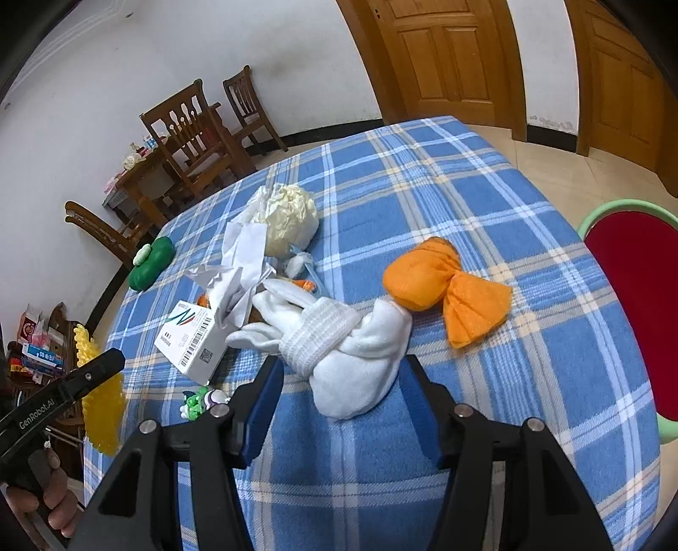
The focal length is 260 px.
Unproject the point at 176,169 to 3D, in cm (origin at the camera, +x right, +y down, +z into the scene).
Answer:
(-86.8, -66.3, 106.4)

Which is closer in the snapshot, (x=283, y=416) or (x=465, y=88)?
(x=283, y=416)

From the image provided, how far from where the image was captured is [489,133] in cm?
123.9

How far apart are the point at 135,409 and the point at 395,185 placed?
331mm

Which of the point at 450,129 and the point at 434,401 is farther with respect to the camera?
the point at 450,129

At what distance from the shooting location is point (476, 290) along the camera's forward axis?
0.374 feet

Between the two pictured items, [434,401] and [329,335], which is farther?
[329,335]

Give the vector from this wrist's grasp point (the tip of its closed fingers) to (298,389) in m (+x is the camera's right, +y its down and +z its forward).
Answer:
(-0.025, 0.018, 0.011)

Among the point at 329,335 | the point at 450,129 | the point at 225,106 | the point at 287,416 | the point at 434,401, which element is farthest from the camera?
the point at 225,106

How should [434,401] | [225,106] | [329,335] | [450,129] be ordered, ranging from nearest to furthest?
[434,401]
[329,335]
[450,129]
[225,106]

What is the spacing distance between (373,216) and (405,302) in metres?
0.109

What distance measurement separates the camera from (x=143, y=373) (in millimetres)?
202

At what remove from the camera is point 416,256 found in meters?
0.126

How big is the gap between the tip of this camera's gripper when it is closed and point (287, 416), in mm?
44

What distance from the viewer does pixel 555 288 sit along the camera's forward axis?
113 mm

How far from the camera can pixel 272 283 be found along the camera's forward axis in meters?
0.127

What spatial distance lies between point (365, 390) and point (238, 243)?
0.415ft

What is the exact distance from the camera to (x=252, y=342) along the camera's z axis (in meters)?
0.121

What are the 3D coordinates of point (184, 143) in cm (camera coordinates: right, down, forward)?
(-83.5, -81.4, 104.7)

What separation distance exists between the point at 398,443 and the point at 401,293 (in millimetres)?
71

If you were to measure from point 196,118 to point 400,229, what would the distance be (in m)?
1.493

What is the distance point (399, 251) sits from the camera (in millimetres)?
172

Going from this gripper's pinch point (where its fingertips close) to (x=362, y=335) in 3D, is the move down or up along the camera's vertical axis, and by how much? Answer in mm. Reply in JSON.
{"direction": "up", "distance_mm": 20}

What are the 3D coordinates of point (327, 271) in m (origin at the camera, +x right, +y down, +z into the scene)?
(-0.008, -0.016, 0.185)

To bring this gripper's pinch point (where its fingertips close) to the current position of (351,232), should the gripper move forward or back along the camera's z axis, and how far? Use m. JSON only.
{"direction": "forward", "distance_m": 0.072}

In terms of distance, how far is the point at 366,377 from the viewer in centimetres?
10.9

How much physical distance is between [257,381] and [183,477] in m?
0.126
